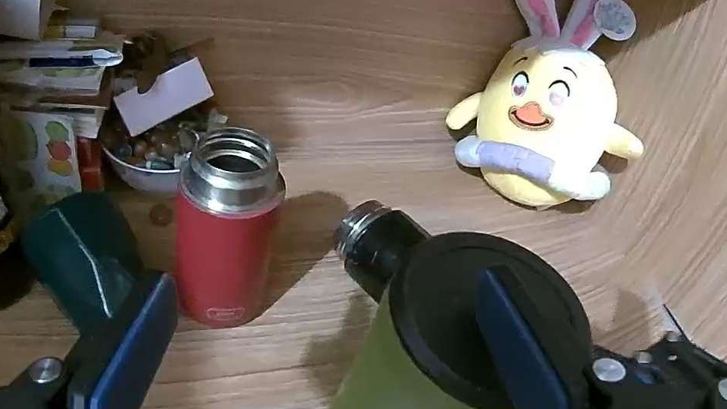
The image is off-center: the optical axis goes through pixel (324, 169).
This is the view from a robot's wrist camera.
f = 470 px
so where's the red steel flask relative to the camera? x, y, z please, in inches, axes x right, y up, z forward.
(-2.1, -1.4, 9.5)
